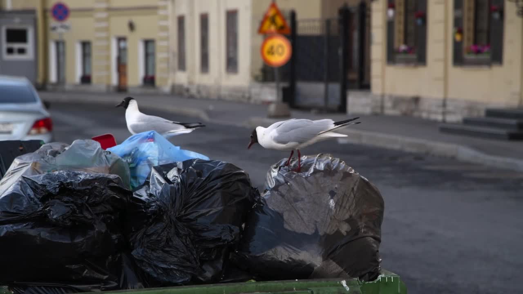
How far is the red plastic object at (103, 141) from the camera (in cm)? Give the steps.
Edges: (92, 140), (112, 134)
True size ≈ 11.4 cm
Size in the image = √((112 - 92)² + (140 - 134)²) = 21 px
Focal length ≈ 1740 px
Distance = focal length · true size / size in the image = 1740 · 11.4 / 21 = 944.6 cm
